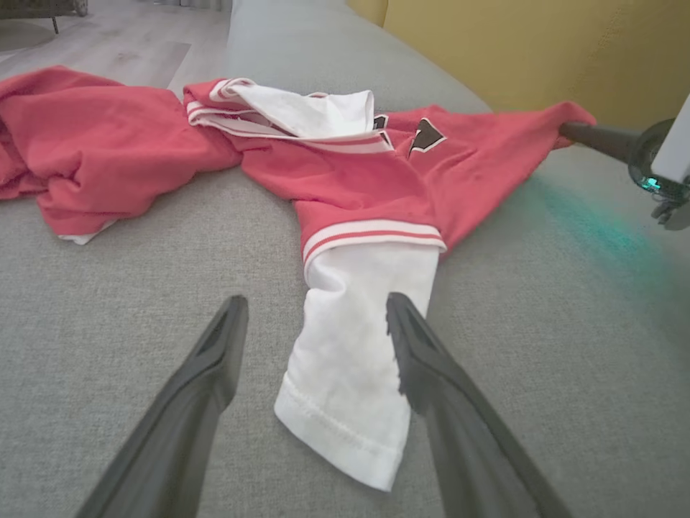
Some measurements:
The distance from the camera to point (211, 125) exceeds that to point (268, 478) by 11.2 cm.
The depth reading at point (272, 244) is 22.3 cm.
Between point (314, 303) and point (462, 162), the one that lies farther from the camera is point (462, 162).
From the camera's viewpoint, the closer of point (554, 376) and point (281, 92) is point (554, 376).
